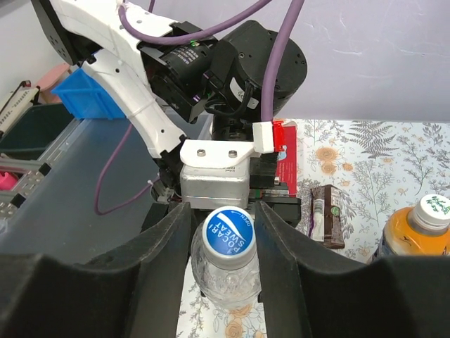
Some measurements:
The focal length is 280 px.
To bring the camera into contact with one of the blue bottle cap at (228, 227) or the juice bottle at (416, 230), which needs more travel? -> the juice bottle
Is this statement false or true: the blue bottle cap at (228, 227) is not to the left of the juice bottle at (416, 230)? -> false
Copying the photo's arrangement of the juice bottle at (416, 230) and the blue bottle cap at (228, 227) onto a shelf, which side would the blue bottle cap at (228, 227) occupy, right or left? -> left
